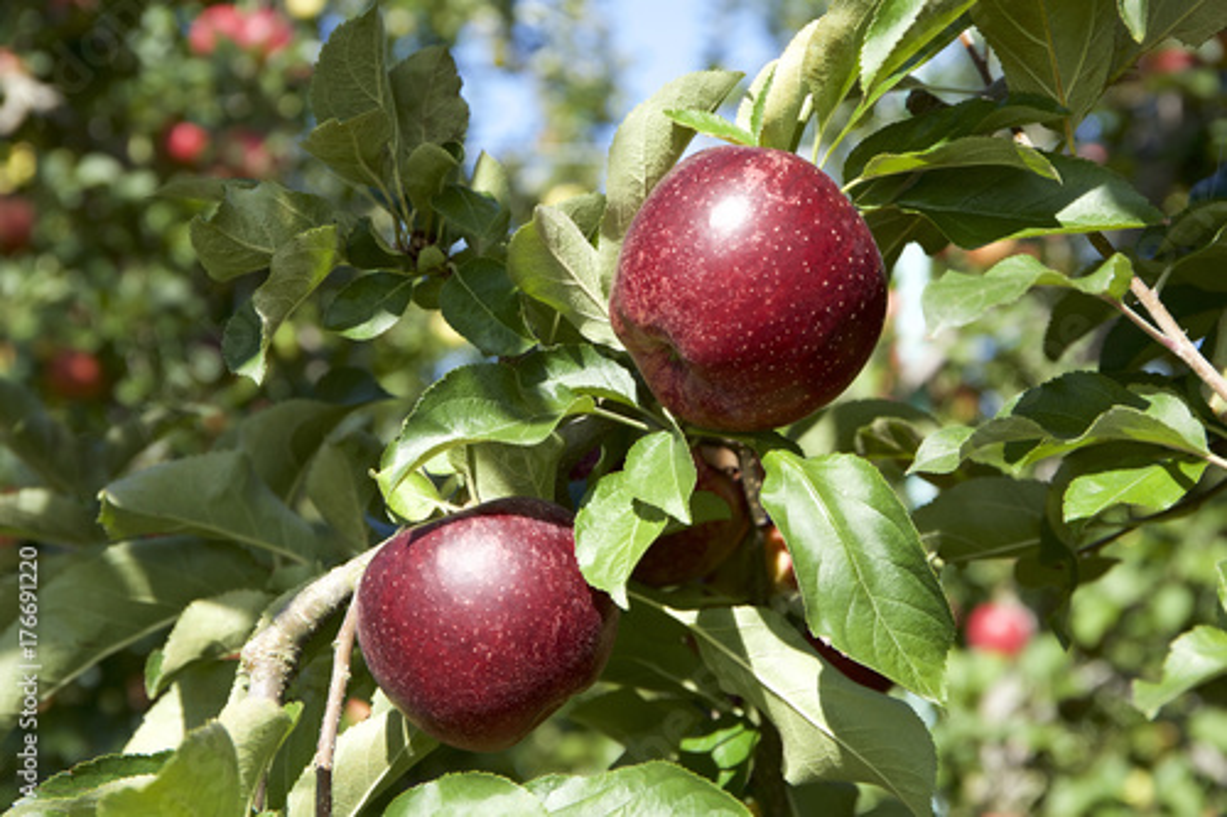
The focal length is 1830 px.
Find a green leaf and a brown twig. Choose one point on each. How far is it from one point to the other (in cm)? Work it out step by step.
Green leaf: pixel (1017, 202), depth: about 51.1 cm
Brown twig: pixel (334, 712), depth: about 49.1 cm
Offset across the image: about 23.4 cm
Depth offset = 51.1 - 49.1 = 2.0 cm
Distance = sqrt(offset across the image^2 + depth offset^2) = sqrt(23.4^2 + 2.0^2) = 23.5 cm
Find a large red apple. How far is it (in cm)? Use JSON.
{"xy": [747, 290], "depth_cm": 49.7}
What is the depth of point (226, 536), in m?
0.675
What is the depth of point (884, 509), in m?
0.482
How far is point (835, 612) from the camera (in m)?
0.470
